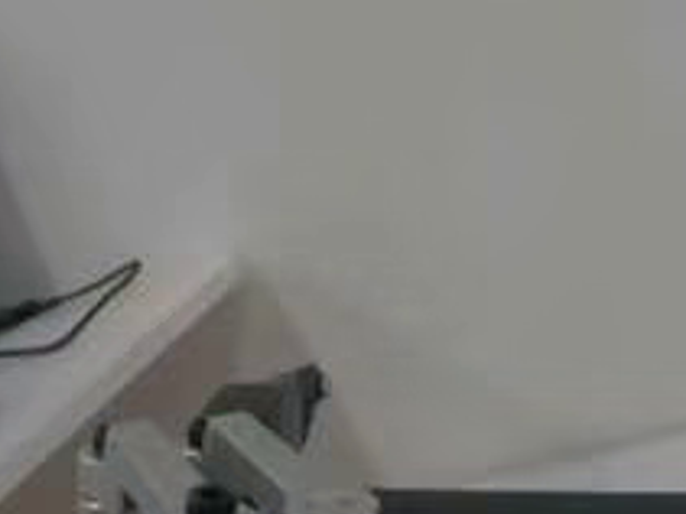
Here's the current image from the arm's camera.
The spot at column 203, row 47 sits 74 centimetres from the camera.
Along the camera's viewing axis, the spot at column 177, row 411 is 83 centimetres out.
The camera is separated from the spot at column 76, row 330 by 71 centimetres.
